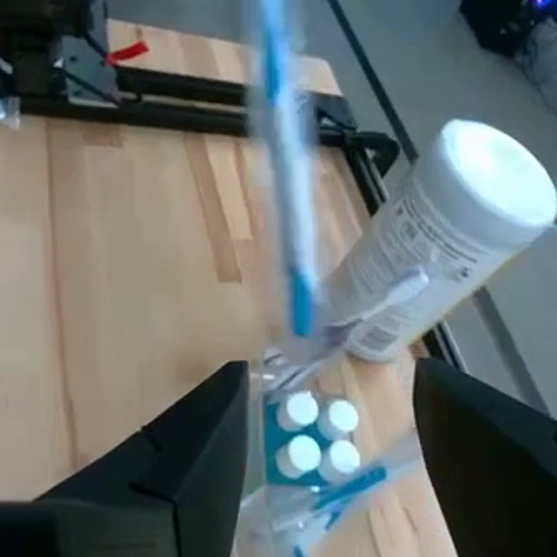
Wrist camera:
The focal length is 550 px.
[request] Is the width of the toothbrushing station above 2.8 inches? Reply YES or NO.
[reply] NO
